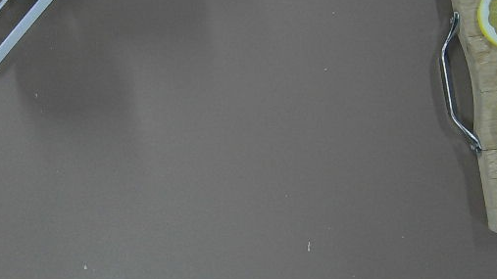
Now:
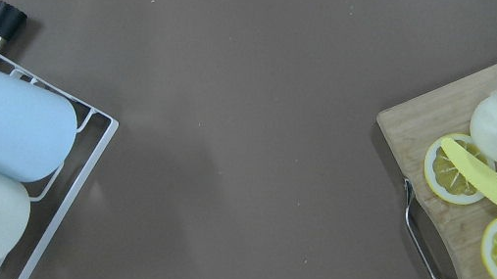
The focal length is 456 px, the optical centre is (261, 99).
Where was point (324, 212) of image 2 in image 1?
[358, 27]
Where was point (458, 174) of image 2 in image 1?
out of view
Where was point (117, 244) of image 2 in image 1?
[133, 8]
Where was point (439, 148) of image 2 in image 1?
out of view
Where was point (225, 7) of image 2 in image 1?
out of view
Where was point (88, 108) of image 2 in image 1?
out of view
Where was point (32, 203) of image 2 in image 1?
out of view
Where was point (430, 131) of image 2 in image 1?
out of view
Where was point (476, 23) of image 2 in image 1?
out of view
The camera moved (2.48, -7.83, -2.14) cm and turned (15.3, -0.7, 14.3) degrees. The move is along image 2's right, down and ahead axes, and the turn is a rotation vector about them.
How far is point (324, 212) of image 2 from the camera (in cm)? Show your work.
Match in image 1: (358, 27)
Lens distortion: small
Corrected for the turn = (358, 27) rotated by (-15.3, 0.7, -14.3) degrees = (357, 126)
Shift in y = 126 - 212 = -86 px
Pixels from centre = 126 - 99 = 27 px
Depth = (focal length * move down - pixels from centre * move ahead) / shift = (456 * (-7.83) - 27 * (-2.14)) / (-86) = (-3570.48 - (-57.78)) / (-86) = -3512.7 / (-86) = 40.8 cm
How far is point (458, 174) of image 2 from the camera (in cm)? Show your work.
Match in image 1: out of view, so can't triangulate
Depth by eye ≈ 38.0 cm
